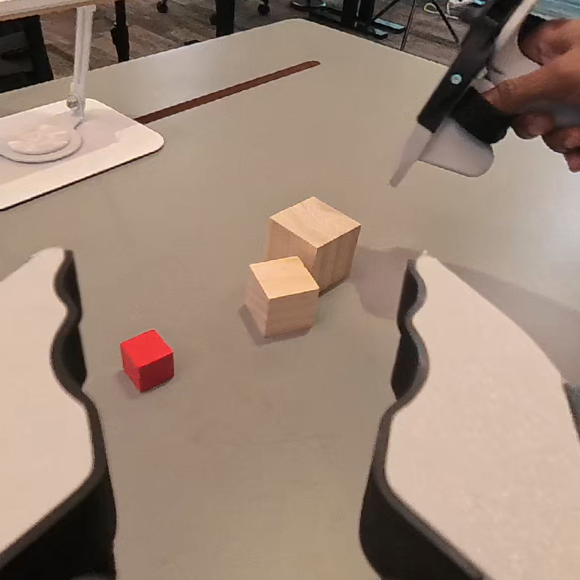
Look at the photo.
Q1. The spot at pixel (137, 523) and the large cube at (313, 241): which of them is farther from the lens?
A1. large cube at (313, 241)

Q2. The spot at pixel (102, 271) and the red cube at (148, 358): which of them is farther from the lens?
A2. spot at pixel (102, 271)

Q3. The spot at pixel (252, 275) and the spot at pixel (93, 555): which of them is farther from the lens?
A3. spot at pixel (252, 275)

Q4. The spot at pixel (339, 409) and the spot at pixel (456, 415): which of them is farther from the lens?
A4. spot at pixel (339, 409)

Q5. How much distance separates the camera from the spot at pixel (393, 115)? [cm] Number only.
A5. 73.3

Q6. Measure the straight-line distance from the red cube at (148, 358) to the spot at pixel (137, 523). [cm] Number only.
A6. 9.7

